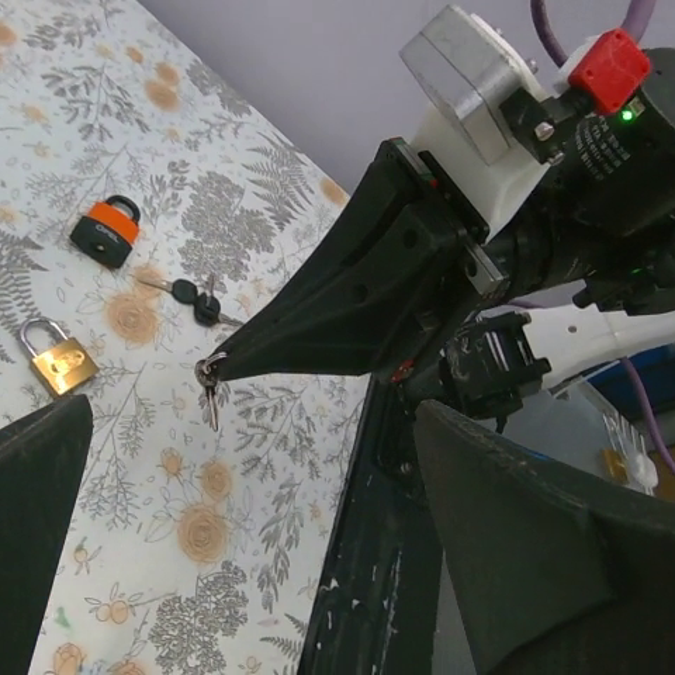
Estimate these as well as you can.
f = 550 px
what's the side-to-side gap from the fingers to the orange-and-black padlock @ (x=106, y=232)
11.6 cm left
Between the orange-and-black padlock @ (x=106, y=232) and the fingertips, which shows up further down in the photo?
the fingertips
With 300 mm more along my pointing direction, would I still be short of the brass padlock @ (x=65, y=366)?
no
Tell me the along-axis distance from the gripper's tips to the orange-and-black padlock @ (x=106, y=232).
approx. 25.4 cm
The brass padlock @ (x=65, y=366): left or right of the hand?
left
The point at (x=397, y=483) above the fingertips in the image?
no
